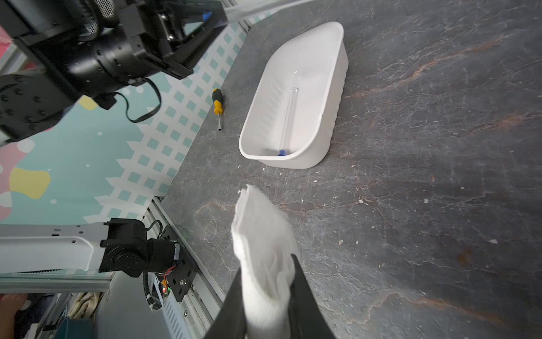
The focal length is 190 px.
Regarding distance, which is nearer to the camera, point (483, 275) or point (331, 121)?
point (483, 275)

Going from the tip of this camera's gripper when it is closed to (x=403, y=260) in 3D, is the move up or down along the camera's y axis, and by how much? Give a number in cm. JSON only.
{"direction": "down", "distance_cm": 4.4}

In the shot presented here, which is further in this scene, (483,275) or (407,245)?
(407,245)

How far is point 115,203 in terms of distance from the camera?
615mm

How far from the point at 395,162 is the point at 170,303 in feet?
1.599

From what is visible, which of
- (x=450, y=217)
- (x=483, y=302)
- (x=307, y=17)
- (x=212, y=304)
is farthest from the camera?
(x=307, y=17)

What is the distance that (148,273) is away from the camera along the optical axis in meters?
0.480

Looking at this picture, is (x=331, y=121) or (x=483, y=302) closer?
(x=483, y=302)

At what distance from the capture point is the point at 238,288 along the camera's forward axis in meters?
0.071

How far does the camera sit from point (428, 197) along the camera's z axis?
0.205 m

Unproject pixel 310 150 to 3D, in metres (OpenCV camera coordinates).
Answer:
(0.061, -0.017, 0.261)

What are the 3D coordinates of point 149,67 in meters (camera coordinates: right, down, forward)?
(-0.147, -0.113, 0.238)

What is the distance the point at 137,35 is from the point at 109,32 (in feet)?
0.203

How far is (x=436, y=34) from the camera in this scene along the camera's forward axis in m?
0.268

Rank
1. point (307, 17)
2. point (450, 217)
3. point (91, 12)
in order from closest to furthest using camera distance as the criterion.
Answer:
1. point (450, 217)
2. point (91, 12)
3. point (307, 17)

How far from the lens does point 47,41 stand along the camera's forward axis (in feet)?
0.681

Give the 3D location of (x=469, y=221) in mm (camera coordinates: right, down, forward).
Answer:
(193, 51, 179)

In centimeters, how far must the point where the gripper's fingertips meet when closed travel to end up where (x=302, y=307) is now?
3.3

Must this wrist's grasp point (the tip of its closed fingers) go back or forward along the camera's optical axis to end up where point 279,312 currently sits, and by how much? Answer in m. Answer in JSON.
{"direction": "back", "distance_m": 0.032}

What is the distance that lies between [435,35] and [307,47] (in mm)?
197

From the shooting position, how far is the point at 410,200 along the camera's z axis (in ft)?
0.702

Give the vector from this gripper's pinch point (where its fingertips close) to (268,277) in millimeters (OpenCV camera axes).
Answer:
(0, -11, -25)

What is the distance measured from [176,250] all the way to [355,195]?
1.301 feet

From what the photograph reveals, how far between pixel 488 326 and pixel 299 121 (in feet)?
1.036

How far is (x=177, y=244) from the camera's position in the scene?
1.458 ft

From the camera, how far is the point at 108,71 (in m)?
0.232

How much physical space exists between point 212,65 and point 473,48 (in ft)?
2.423
